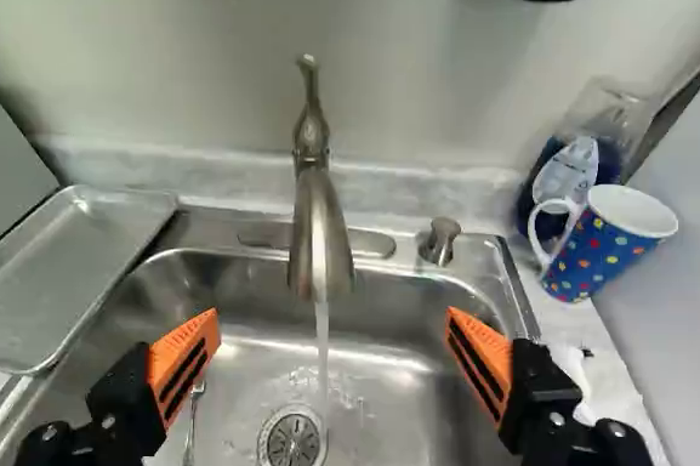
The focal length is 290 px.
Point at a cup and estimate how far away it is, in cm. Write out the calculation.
Location: (622, 222)
Endpoints: (572, 200), (624, 270)
Apparent size = sqrt((624 - 572)^2 + (270 - 200)^2) = 87 px
Actual size ≈ 9.7 cm
Distance from the camera = focal length * actual size / apparent size = 290 * 9.7 / 87 = 32.3 cm
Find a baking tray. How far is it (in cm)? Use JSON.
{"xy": [10, 316], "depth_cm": 38.2}
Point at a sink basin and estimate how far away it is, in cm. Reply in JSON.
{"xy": [404, 414], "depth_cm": 49.5}
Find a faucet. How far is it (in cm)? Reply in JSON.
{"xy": [320, 271], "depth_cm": 20.7}
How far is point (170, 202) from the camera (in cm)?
51.8
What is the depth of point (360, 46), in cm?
36.8
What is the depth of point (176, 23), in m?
0.373
